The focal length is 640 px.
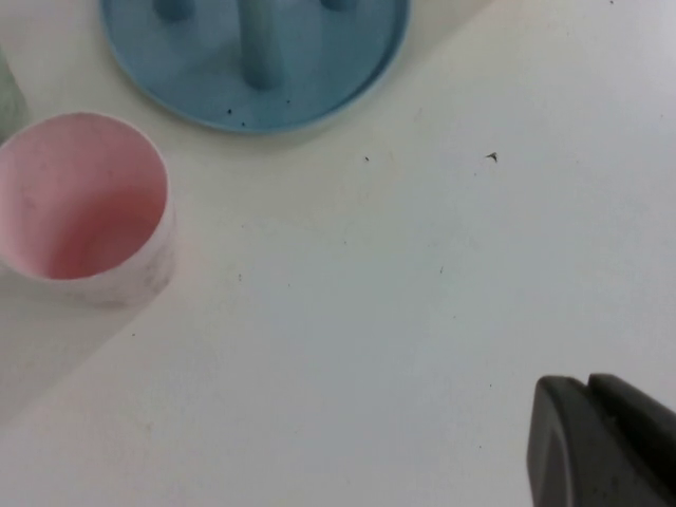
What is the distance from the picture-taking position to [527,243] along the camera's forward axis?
1.196ft

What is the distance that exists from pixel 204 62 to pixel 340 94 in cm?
8.5

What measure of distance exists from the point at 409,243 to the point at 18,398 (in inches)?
8.65

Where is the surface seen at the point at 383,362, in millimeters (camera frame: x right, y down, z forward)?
(26, 54, 339)

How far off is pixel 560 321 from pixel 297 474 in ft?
0.535

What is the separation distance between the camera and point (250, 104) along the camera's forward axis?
38.1cm

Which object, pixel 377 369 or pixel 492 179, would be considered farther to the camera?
pixel 492 179

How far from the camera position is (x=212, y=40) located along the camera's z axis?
0.394m

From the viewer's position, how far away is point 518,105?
0.393 m

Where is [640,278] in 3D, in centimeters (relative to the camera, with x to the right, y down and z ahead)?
(17.2, 0.9, 36.1)

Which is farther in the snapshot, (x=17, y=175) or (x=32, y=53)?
(x=32, y=53)

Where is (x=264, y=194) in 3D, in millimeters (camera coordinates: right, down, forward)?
(-40, -39, 366)

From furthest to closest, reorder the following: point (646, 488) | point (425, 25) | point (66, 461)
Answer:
point (425, 25)
point (66, 461)
point (646, 488)

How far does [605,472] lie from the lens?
0.261 feet

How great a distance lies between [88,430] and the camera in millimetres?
320

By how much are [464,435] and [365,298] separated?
87mm

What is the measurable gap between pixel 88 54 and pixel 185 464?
0.814 ft

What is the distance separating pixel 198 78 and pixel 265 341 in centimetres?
16.5

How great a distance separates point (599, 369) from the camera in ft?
1.129

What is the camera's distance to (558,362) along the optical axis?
13.54 inches

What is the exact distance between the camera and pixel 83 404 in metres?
0.324

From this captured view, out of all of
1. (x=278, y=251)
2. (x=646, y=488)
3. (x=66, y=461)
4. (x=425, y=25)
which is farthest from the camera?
(x=425, y=25)
